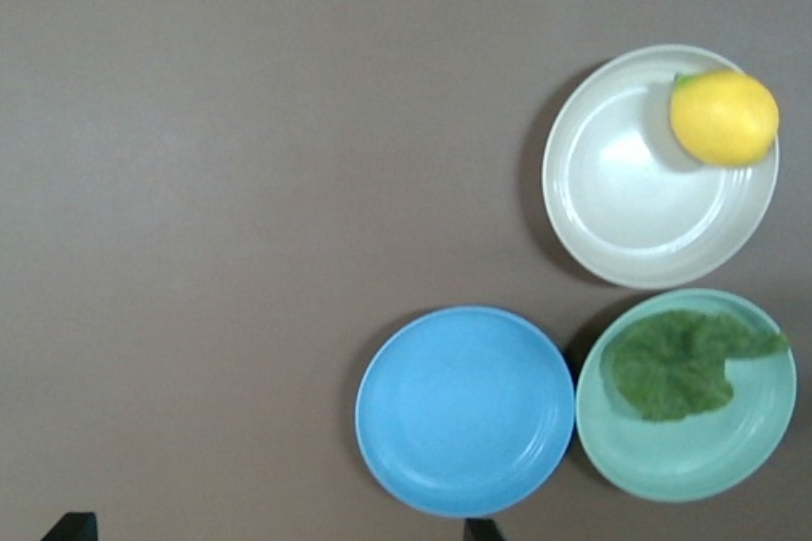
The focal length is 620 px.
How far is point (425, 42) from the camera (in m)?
0.522
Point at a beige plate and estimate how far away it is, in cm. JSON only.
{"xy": [636, 188], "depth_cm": 53.5}
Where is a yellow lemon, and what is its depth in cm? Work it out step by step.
Location: (724, 116)
Opposite edges: (723, 66), (723, 168)
Apparent size = 168 - 66 = 102 px
Real size: about 8.0 cm
Distance from the camera = focal length * real size / apparent size = 620 * 8.0 / 102 = 48.6 cm
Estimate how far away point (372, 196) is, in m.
0.546
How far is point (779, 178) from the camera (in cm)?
54.0
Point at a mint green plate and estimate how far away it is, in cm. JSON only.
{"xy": [708, 460], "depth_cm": 57.8}
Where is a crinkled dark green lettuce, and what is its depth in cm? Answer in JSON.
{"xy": [676, 360], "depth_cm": 56.0}
